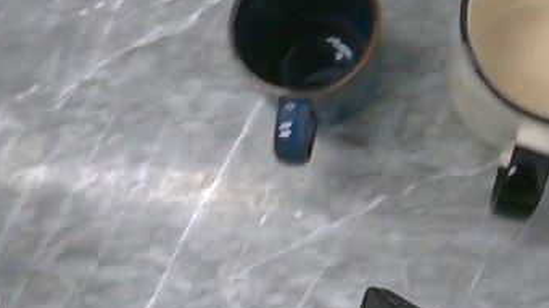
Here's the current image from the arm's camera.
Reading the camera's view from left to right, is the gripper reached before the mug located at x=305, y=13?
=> yes
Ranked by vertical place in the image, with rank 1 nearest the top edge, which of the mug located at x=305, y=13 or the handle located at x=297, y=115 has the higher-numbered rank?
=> the handle
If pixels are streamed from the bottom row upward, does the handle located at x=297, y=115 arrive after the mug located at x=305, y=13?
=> no
